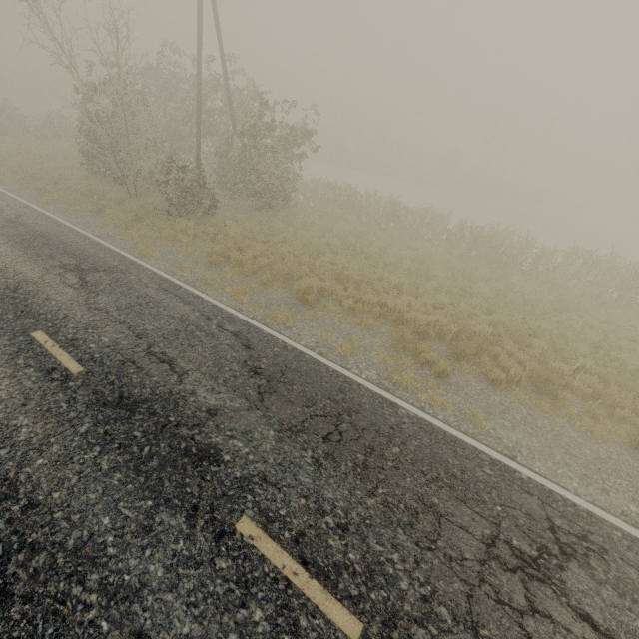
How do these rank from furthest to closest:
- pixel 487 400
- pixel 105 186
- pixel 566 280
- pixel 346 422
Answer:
pixel 105 186 → pixel 566 280 → pixel 487 400 → pixel 346 422

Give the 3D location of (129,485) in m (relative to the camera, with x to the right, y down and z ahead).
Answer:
(-2.52, 2.20, 4.23)

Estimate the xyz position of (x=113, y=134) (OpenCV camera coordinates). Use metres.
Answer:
(-10.66, -9.57, 16.52)

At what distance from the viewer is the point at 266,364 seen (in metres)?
6.79

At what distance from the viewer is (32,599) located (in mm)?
3191

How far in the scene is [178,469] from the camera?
450 centimetres

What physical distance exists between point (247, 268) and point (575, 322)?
1066 cm

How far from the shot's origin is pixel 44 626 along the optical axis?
3047mm

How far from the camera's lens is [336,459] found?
504cm

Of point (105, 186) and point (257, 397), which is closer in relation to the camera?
point (257, 397)

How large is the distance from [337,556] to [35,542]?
3440 millimetres

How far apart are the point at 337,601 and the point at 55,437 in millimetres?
4425

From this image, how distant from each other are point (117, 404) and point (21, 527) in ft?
6.20

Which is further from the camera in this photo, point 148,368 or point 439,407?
point 439,407

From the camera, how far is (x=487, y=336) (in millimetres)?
9758

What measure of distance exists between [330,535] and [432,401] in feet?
12.3

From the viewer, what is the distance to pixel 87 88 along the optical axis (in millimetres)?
15375

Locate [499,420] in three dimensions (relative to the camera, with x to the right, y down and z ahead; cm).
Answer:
(378, 212, 670)

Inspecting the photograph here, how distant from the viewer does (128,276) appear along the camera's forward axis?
365 inches

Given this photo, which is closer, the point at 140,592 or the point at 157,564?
the point at 140,592

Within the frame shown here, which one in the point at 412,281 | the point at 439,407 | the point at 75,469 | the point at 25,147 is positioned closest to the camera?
the point at 75,469

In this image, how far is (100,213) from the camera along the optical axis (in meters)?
14.1
